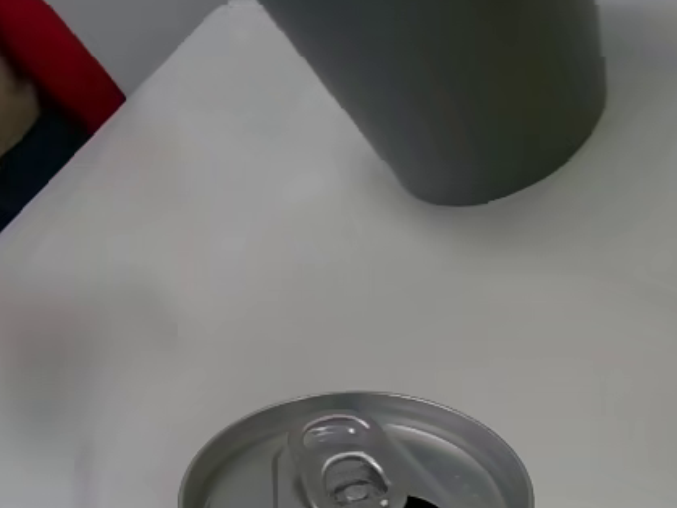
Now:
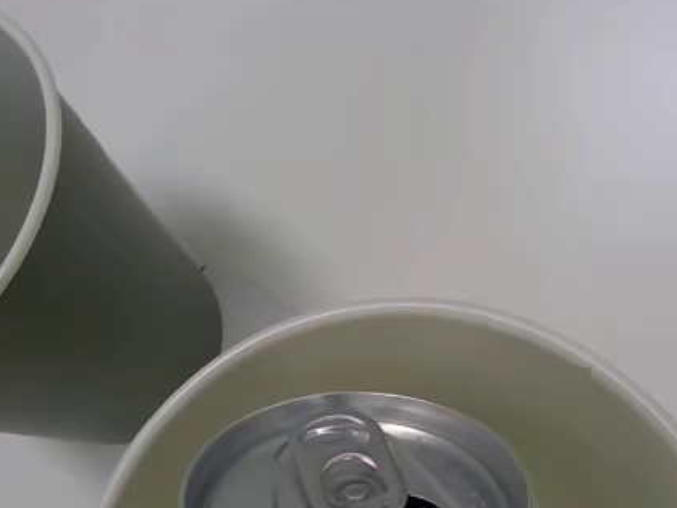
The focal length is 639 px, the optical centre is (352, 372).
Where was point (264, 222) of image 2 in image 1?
out of view
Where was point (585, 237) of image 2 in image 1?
out of view
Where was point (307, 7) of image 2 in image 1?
out of view
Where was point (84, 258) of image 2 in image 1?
out of view
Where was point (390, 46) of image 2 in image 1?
out of view
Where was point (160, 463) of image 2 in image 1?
out of view
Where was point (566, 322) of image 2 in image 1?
out of view
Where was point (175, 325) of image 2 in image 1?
out of view
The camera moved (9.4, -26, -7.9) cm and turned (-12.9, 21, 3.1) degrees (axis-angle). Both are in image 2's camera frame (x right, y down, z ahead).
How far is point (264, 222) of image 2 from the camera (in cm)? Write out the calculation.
Match in image 1: out of view, so can't triangulate
Estimated depth ≈ 49.5 cm
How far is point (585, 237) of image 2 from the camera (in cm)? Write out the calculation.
Match in image 1: out of view, so can't triangulate
Estimated depth ≈ 44.1 cm
